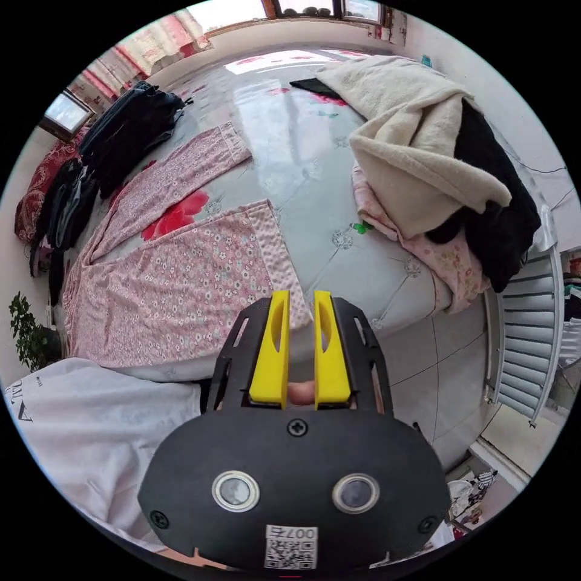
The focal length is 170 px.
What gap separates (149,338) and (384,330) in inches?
16.77

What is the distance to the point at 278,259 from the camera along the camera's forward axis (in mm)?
246

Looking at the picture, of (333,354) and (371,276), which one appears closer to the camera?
(333,354)

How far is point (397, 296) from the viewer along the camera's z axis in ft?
0.739

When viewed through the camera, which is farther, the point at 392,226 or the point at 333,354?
the point at 392,226

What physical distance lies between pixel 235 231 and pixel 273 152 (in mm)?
188

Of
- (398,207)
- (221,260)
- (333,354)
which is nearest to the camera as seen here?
(333,354)

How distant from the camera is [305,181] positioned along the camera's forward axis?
0.251 meters

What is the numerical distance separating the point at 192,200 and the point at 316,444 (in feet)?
1.285

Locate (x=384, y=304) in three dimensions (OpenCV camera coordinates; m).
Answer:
(0.142, 0.013, 0.227)

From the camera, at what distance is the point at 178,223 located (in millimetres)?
276

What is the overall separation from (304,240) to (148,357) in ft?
1.217

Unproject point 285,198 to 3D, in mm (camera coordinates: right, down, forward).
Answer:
(-5, -160, 253)

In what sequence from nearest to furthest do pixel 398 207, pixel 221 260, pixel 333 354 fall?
pixel 333 354 → pixel 398 207 → pixel 221 260

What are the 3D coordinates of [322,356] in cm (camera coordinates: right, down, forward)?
(1.6, 2.8, 7.4)

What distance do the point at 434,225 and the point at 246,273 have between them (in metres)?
0.280

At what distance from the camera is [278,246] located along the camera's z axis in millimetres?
247

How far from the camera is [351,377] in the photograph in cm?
6.4

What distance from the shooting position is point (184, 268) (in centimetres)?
26.2

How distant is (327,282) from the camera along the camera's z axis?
0.237m

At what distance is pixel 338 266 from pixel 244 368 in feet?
0.672

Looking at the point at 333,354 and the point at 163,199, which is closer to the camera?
the point at 333,354

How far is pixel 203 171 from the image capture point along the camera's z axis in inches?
10.95
